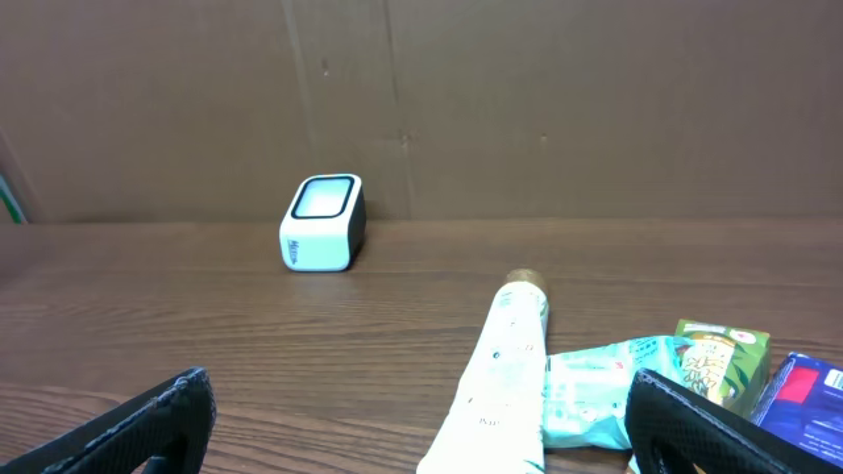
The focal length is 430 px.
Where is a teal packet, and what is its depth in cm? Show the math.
Position in the image: (589, 374)
Endpoints: (614, 448), (618, 342)
Apparent size = √((618 - 614)² + (448 - 342)²) = 106 px
Actual size ≈ 7.2 cm
Depth = focal length × actual size / apparent size = 430 × 7.2 / 106 = 29.2 cm
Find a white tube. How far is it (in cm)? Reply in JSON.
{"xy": [488, 441], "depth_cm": 25.6}
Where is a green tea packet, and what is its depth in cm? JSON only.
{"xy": [727, 356], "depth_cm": 26.4}
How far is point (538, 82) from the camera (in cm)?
54.0
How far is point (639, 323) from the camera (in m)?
0.385
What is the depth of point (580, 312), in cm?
40.8
